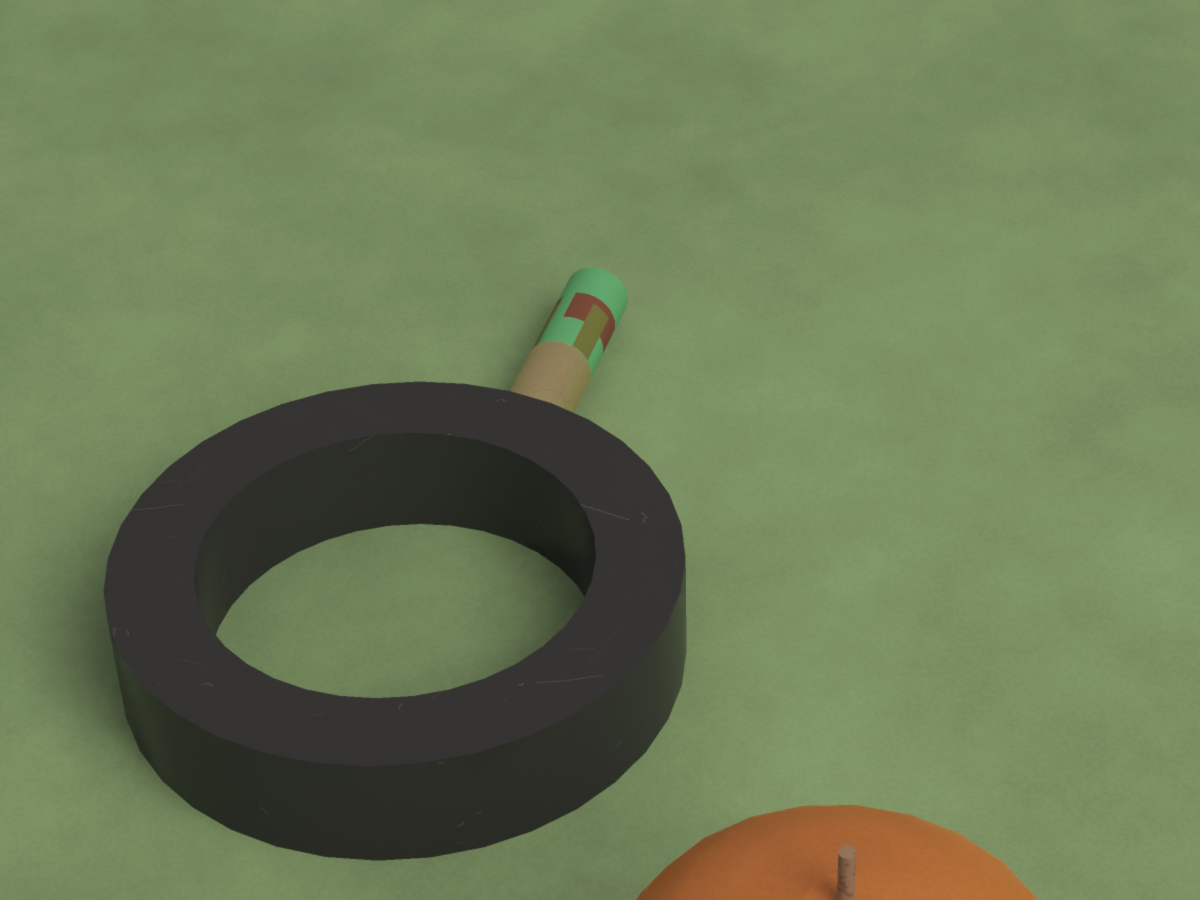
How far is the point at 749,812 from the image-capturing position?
0.491 meters

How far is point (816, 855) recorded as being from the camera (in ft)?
1.274

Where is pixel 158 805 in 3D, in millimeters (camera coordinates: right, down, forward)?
(-81, 65, 496)

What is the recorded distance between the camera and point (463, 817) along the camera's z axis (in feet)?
1.575

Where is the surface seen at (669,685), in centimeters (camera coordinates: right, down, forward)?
(1.3, 4.4, 50.6)

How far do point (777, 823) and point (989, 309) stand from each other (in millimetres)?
236

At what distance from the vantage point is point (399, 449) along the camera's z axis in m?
0.544

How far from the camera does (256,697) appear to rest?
0.483 metres

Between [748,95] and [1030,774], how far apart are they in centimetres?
24.3

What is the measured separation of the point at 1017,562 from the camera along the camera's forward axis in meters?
0.542

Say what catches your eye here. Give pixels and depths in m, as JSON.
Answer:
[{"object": "battery", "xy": [573, 339], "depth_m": 0.582}]

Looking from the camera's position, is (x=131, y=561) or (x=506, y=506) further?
(x=506, y=506)

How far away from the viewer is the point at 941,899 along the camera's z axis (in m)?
0.382

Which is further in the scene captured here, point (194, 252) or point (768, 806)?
point (194, 252)

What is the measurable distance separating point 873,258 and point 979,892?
10.34 inches

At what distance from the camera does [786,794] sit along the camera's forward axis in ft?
1.621

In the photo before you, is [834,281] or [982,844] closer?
[982,844]

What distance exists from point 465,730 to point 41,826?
0.082m
